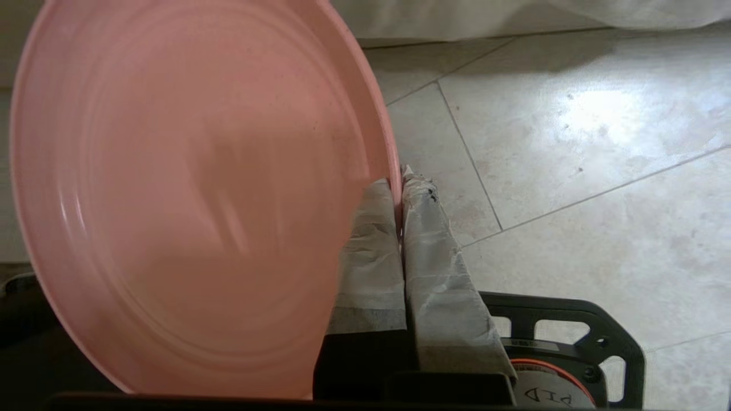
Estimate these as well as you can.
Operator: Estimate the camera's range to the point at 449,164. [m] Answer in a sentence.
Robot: The photo places the point at 449,164 at a depth of 0.742 m.
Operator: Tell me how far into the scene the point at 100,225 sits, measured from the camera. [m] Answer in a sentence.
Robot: In camera coordinates, the point at 100,225 has a depth of 0.188 m.
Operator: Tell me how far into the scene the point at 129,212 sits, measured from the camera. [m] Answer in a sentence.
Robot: Seen from the camera, the point at 129,212 lies at a depth of 0.188 m.
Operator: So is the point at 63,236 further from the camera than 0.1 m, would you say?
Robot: yes
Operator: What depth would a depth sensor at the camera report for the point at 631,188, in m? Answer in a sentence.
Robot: The depth of the point at 631,188 is 0.674 m.
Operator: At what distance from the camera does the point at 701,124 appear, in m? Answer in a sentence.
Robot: From the viewpoint of this photo, the point at 701,124 is 0.630 m away.
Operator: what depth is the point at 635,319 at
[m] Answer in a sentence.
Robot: The estimated depth of the point at 635,319 from the camera is 0.716 m.
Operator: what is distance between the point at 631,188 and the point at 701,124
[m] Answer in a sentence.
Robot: A string stretched from the point at 631,188 to the point at 701,124 would measure 0.146 m.
